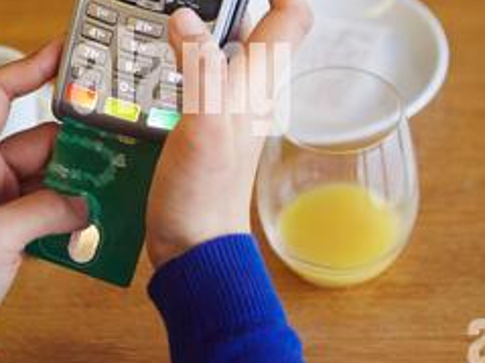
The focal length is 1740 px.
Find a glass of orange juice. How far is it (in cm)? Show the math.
Location: (339, 177)
Opposite edges: (331, 286), (348, 67)
Apparent size = √((348 − 331)² + (286 − 67)²) = 220 px
Physical size ≈ 11.0 cm
Depth = focal length × physical size / apparent size = 1740 × 11.0 / 220 = 87.0 cm
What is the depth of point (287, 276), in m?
0.895
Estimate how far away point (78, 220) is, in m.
0.854
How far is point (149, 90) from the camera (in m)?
0.866
